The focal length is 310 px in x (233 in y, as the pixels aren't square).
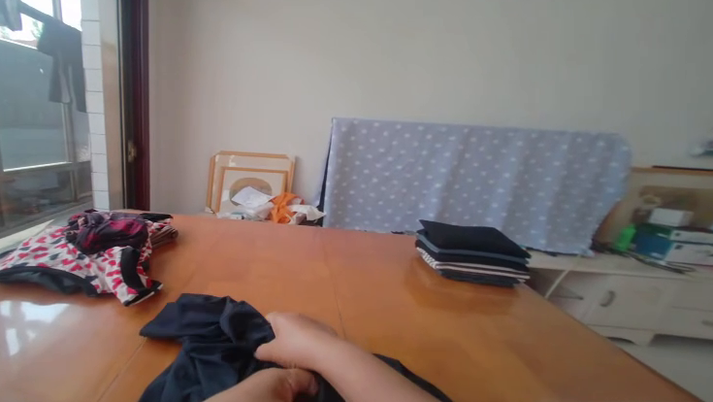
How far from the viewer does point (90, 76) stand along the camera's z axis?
3.647 feet

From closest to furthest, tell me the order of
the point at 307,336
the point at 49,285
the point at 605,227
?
the point at 307,336
the point at 49,285
the point at 605,227

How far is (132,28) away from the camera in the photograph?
108.8cm

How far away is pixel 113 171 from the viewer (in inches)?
52.55

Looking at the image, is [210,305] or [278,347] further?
[210,305]

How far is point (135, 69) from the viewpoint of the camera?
1151 millimetres

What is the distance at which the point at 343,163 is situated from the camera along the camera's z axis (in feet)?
5.047

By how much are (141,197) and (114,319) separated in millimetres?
1287

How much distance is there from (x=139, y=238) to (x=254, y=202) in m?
0.967

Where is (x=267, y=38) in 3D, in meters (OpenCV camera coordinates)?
(-0.440, -1.108, 1.480)

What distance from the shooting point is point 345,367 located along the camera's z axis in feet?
1.124

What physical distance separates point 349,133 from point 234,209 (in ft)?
2.514

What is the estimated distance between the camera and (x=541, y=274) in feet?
7.608

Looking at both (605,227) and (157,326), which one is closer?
(157,326)

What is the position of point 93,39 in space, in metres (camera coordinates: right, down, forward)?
(-1.131, -0.958, 1.047)

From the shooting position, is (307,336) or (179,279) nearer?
(307,336)

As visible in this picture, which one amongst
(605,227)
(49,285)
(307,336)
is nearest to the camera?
(307,336)

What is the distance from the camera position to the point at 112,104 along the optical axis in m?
1.174

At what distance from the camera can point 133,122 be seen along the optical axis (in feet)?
4.027

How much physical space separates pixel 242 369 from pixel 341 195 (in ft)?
4.205

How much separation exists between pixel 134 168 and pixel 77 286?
117.5cm

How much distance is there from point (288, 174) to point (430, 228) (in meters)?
1.037

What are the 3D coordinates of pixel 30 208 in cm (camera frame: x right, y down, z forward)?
(-180.0, 6.5, 128.4)
